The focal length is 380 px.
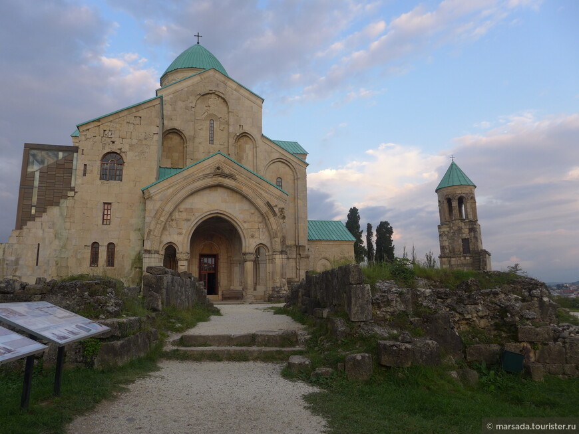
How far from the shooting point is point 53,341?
12.8 feet

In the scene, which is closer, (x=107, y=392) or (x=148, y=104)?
(x=107, y=392)

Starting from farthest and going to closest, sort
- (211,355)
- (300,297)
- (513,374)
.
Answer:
1. (300,297)
2. (211,355)
3. (513,374)

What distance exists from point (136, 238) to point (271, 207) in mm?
7070

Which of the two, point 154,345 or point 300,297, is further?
point 300,297

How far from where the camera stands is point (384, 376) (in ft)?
18.7

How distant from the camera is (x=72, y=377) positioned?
5156 millimetres

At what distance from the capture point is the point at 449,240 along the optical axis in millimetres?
35375

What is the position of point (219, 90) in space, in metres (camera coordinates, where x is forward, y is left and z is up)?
(24.36, 4.45, 8.01)

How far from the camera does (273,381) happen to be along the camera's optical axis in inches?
236

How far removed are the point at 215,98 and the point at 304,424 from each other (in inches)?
901

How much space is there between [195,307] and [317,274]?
14.9 ft

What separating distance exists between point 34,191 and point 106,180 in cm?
360

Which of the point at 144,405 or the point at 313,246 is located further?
the point at 313,246

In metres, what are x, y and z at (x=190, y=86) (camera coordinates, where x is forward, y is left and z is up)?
(23.83, 6.16, 8.12)

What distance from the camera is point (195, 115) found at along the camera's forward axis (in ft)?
78.0

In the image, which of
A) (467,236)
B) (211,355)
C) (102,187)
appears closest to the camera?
(211,355)

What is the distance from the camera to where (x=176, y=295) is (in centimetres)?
1130

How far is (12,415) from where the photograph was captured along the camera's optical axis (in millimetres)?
3736

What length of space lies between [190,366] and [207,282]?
16.7 meters

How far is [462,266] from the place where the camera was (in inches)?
1366

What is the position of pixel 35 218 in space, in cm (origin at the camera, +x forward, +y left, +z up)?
(1900, 1254, -10)

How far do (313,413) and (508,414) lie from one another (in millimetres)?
2490
